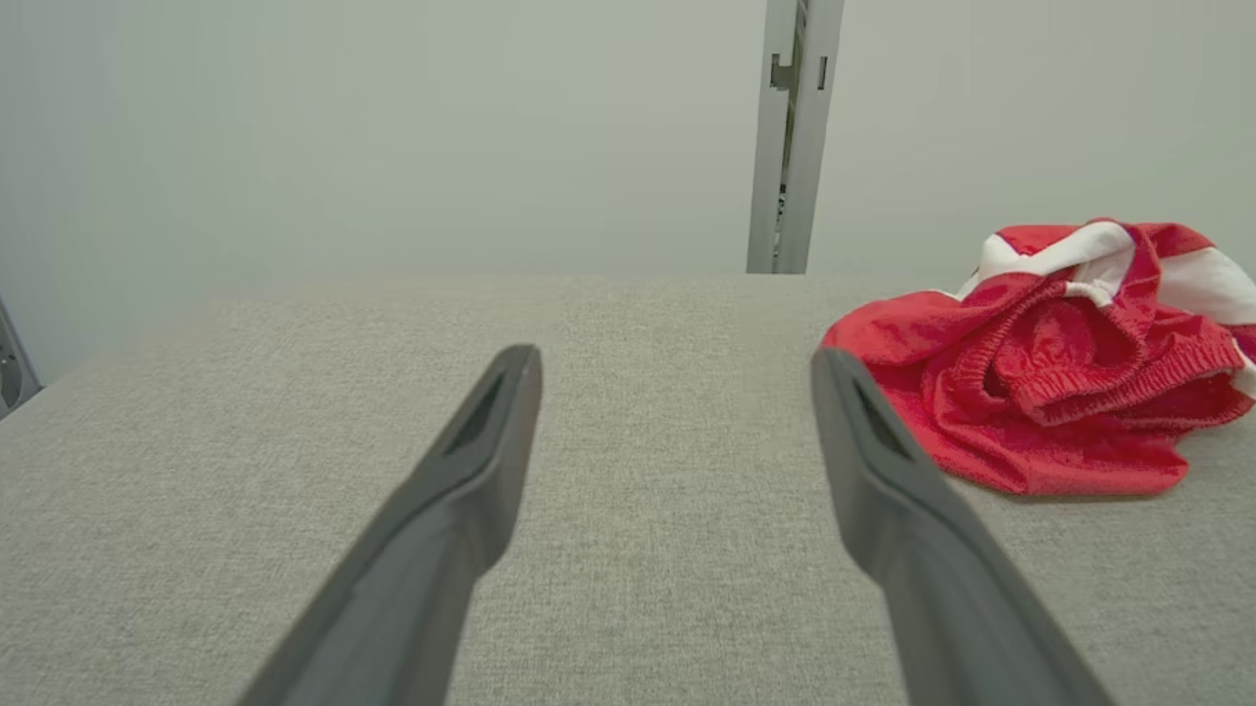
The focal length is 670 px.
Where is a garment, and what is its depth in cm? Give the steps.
Pixel: (1107, 343)
Edges: (983, 253), (1187, 465)
Span in the image = sqrt((1187 - 983)^2 + (465 - 253)^2) = 294 px
True span: about 13.1 cm
Distance = focal length * true span / span in the image = 670 * 13.1 / 294 = 29.9 cm
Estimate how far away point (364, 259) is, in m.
0.83
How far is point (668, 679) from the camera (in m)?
0.23
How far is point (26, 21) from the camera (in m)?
0.70
